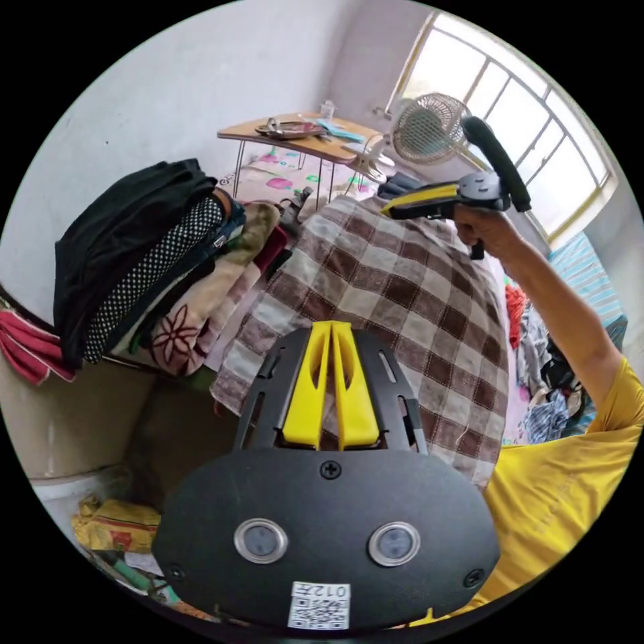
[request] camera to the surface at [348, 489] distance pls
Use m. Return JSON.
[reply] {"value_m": 0.041}
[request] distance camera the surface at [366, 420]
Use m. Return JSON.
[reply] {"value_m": 0.066}
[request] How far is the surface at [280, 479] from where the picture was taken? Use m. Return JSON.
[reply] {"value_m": 0.044}
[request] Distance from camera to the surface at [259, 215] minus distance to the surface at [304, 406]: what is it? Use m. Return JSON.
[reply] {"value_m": 0.410}
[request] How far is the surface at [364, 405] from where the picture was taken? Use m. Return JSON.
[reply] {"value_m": 0.072}
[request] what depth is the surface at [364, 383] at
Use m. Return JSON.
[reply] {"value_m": 0.081}
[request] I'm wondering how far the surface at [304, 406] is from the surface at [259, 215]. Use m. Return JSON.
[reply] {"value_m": 0.575}
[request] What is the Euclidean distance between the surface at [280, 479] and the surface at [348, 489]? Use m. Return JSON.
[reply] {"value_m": 0.020}
